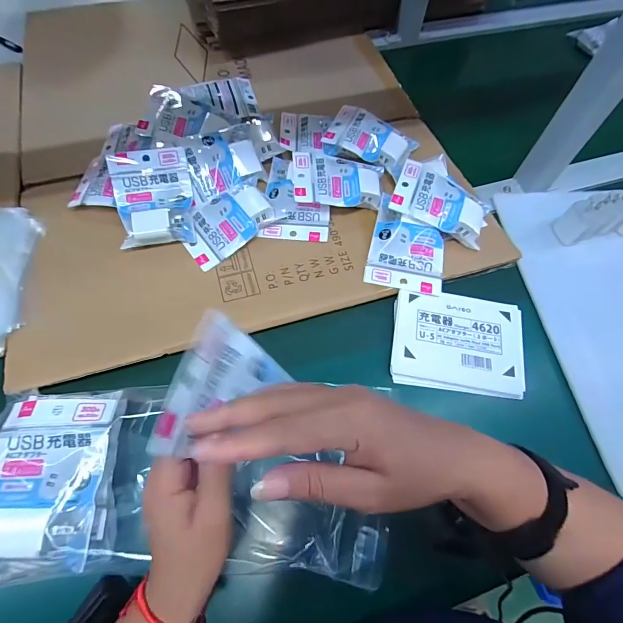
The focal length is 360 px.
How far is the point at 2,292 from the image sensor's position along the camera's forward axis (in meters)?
0.420

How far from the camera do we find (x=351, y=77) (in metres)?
0.635

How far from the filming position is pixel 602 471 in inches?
14.96

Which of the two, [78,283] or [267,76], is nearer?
[78,283]

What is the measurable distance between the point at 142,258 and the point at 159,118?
0.224m

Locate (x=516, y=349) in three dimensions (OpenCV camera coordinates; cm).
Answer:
(24.5, 4.5, 43.6)

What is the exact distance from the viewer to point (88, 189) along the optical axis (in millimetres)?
495

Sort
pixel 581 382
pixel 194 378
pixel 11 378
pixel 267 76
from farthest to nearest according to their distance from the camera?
pixel 267 76 → pixel 581 382 → pixel 11 378 → pixel 194 378

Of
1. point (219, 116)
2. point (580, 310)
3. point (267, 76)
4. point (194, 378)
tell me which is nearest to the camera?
point (194, 378)

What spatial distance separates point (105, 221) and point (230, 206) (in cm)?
17.6

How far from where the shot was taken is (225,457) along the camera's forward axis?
7.14 inches

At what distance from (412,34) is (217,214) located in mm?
613

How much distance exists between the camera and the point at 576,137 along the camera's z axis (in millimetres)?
480

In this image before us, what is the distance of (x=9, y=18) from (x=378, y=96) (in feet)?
2.479

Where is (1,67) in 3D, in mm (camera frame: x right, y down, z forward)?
(-531, -417, 622)

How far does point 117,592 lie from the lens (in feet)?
0.903

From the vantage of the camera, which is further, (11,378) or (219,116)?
(219,116)

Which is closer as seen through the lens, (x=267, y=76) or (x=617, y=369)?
(x=617, y=369)

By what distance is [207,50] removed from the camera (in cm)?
67.8

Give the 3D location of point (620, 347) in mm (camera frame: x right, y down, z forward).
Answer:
(386, 45, 456)

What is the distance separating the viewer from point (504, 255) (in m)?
0.499

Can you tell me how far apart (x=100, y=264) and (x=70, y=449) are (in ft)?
0.765

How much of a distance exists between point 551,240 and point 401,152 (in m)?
0.254
